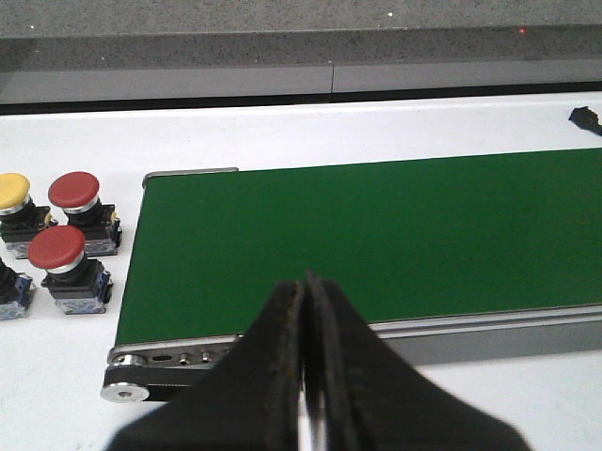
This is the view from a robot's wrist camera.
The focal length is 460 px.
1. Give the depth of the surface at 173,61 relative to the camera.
52.0 centimeters
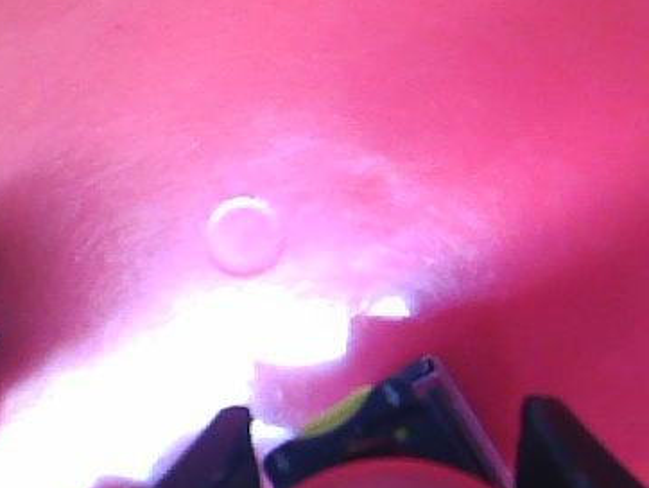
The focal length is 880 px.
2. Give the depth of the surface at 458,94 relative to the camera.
16.6 centimeters
